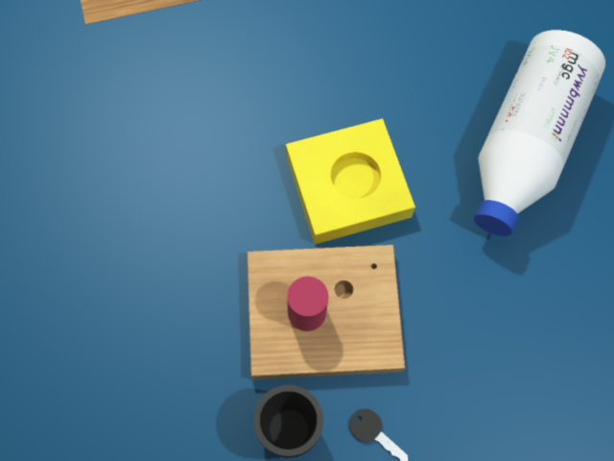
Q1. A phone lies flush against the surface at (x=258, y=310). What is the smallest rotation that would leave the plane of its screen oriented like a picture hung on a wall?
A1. 90 degrees

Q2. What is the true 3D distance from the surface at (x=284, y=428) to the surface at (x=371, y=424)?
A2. 0.063 meters

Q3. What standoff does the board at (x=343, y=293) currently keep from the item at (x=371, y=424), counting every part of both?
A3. 0.026 meters

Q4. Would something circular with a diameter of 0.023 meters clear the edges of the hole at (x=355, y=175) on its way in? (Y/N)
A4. Y

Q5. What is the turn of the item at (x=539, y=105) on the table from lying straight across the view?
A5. 64 degrees

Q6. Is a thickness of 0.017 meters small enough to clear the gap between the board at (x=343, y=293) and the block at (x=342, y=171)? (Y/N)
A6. N

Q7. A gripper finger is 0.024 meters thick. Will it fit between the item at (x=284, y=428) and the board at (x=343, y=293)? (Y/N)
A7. N

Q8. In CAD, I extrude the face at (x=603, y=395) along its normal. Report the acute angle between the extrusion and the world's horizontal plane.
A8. 90 degrees

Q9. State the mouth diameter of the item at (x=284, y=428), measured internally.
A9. 0.038 meters

